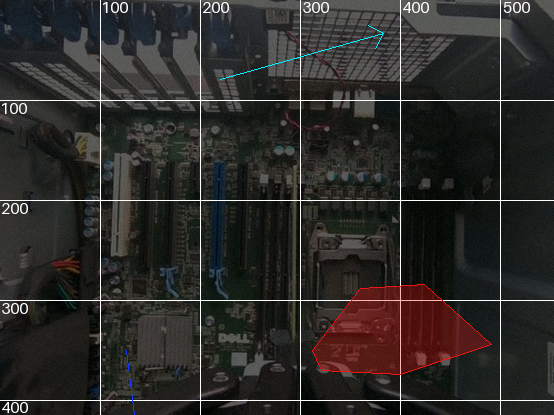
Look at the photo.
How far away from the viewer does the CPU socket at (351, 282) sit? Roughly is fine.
295 mm

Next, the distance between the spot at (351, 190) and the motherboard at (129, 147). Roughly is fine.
198 mm

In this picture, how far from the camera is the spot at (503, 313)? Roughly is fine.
236 mm

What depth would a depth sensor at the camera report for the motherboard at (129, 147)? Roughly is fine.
296 mm

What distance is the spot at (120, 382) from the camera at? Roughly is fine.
291 mm

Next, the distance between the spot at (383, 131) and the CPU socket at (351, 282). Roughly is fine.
136 mm

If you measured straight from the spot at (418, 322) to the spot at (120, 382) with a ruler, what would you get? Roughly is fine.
263 mm

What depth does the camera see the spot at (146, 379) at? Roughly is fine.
291 mm

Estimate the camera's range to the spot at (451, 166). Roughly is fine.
301 mm

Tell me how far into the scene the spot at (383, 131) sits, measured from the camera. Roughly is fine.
302 mm

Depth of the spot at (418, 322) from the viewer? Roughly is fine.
295 mm

